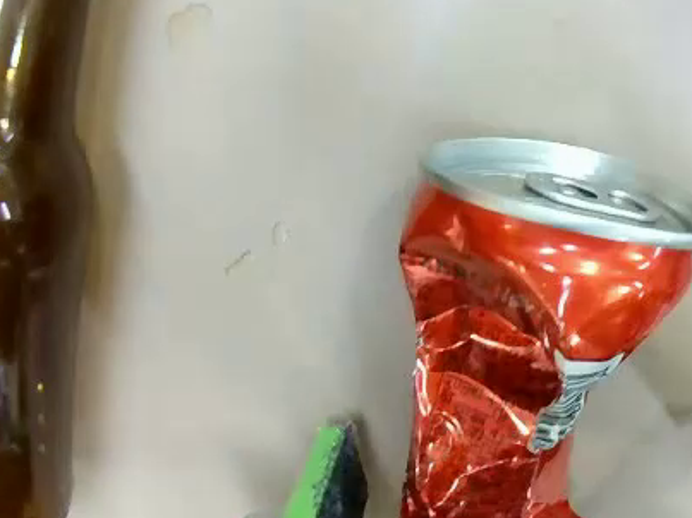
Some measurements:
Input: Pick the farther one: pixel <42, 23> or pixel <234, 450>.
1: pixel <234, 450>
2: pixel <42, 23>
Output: 1
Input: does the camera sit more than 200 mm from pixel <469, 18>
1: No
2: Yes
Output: 1
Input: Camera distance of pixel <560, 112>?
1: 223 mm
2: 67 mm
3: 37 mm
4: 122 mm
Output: 4
